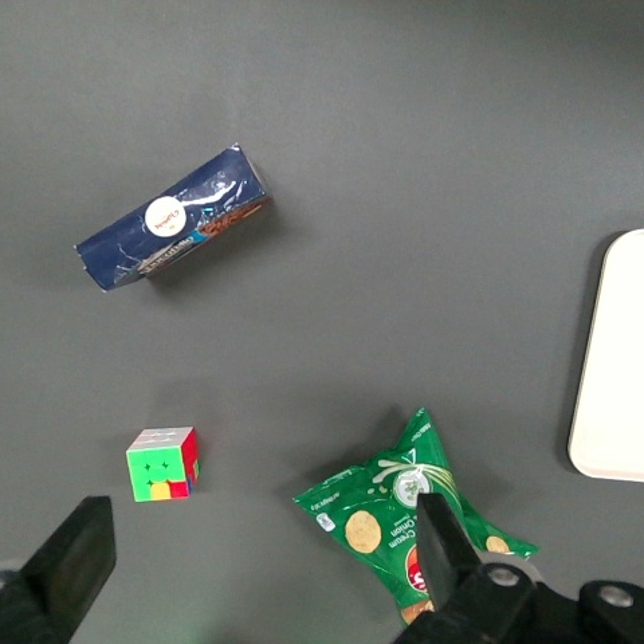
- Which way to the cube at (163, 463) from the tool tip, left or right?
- Aligning the TCP with the cube at (163, 463) requires a shift to the left.
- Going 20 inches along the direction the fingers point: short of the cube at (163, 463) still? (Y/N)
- N
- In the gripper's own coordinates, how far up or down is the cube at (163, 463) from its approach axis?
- The up/down move of the end effector in its own frame that lines it up with the cube at (163, 463) is 4.5 inches down.
